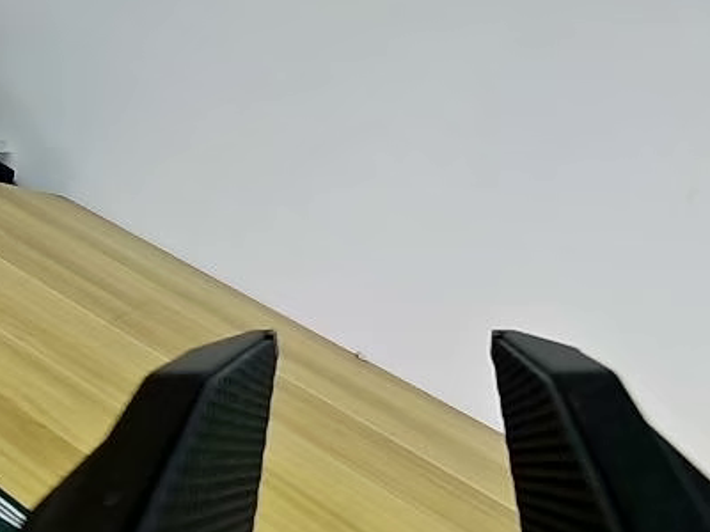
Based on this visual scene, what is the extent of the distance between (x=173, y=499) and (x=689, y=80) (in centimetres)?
74.5

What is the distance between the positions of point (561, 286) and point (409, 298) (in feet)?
0.697

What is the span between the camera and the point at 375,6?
2.544ft

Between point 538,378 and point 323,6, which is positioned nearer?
point 538,378

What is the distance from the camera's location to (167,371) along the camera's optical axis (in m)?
0.078

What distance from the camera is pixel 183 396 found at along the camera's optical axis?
0.238ft

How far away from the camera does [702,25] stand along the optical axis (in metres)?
0.620

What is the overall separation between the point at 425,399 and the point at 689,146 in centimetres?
46.2

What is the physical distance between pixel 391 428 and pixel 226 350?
21.76 inches

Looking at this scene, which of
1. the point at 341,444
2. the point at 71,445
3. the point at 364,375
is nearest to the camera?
the point at 71,445

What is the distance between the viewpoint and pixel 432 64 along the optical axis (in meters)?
0.748

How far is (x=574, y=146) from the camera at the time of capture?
0.682 m

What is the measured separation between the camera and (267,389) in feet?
0.320

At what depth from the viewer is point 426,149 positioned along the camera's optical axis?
0.758 metres

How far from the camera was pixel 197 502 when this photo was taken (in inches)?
2.66

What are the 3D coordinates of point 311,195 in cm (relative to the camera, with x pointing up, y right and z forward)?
(10.6, -6.5, 83.3)

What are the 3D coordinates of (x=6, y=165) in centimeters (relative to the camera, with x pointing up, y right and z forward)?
(19.1, -66.9, 109.5)

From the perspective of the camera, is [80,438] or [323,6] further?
[323,6]

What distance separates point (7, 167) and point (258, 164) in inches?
22.14

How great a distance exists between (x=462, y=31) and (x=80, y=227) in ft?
2.120

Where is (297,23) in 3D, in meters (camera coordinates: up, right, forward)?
(0.357, -0.084, 0.826)

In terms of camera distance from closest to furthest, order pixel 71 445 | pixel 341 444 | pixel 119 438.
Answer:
pixel 119 438 → pixel 71 445 → pixel 341 444

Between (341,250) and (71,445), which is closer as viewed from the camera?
(71,445)
